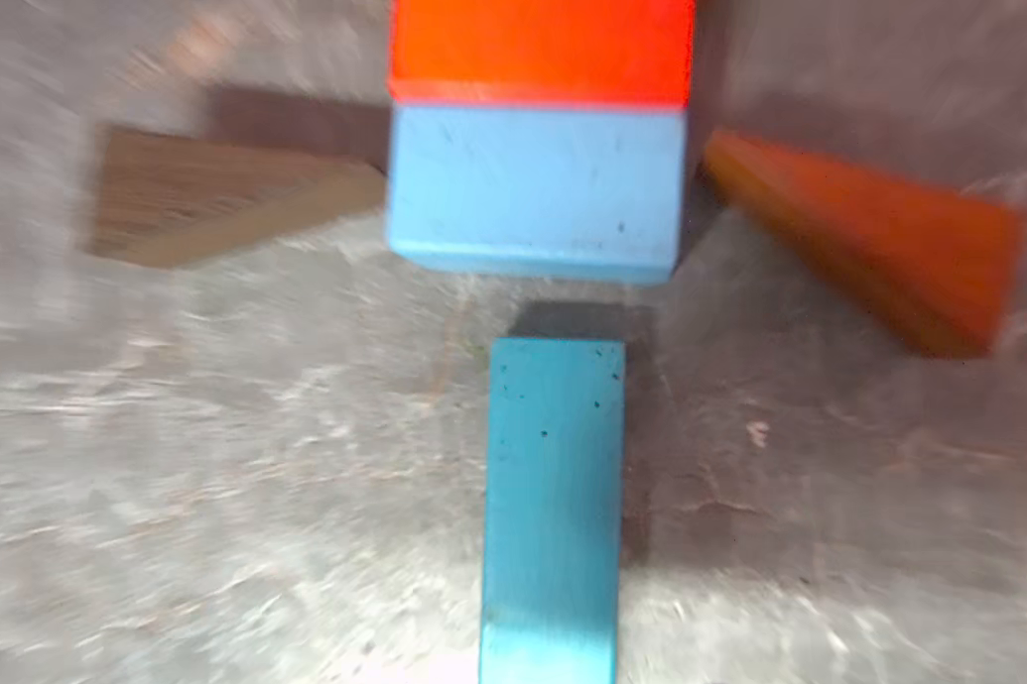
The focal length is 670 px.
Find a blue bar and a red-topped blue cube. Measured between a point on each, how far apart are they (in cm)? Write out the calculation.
Blue bar: pixel (553, 558), depth ≈ 14.3 cm
Red-topped blue cube: pixel (540, 109), depth ≈ 13.0 cm
Difference in the image plane ≈ 8.5 cm
Depth difference = 14.3 − 13.0 = 1.3 cm
Straight-line distance = √(difference in the image plane² + depth difference²) = √(8.5² + 1.3²) = 8.6 cm
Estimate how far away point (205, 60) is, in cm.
16.8
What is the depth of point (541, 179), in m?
0.130
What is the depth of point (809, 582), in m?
0.152
